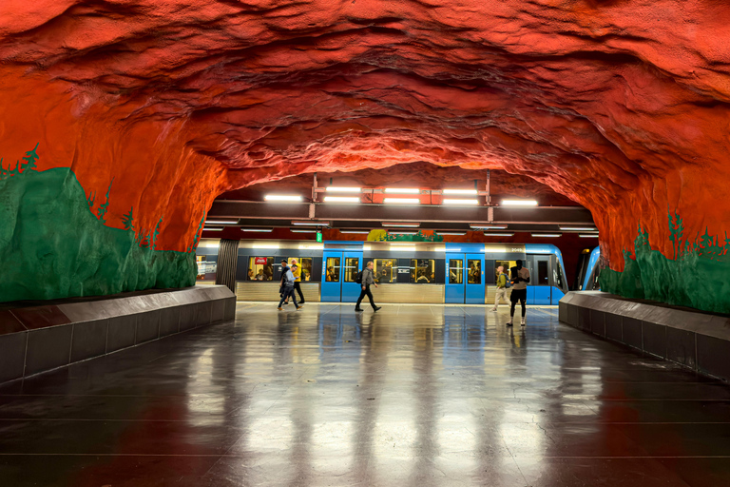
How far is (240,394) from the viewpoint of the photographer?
4.77 meters

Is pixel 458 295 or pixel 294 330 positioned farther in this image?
pixel 458 295

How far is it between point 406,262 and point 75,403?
1623 centimetres

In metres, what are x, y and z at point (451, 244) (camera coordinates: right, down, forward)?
(3.74, 0.06, 20.00)

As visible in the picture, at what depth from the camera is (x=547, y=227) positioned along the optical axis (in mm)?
18281

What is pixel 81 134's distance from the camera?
21.5ft

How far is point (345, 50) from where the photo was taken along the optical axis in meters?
6.22

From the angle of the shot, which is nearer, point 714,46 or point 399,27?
point 714,46

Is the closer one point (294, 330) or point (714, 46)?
point (714, 46)

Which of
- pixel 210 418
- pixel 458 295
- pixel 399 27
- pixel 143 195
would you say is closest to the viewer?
pixel 210 418

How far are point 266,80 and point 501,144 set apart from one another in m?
5.39

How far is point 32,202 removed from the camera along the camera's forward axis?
6051 mm

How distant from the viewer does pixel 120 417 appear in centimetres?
397

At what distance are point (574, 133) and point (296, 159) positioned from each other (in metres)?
6.70

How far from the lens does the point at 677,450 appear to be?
3.38 metres

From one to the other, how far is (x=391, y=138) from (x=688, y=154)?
5987 mm

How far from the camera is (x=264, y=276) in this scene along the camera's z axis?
1975 cm

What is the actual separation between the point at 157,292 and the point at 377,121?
5.62 meters

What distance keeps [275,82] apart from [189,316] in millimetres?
5478

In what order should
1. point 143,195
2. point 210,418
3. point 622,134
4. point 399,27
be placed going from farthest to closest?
point 143,195 > point 622,134 > point 399,27 > point 210,418

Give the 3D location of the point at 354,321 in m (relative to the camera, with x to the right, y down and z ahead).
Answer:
(-0.29, 2.06, 12.25)

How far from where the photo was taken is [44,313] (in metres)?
5.67

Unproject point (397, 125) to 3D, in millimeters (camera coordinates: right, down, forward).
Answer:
(693, -2502, 9734)
